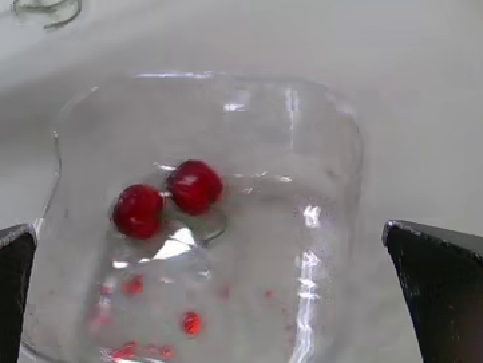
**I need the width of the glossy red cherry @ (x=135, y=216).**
0.03 m

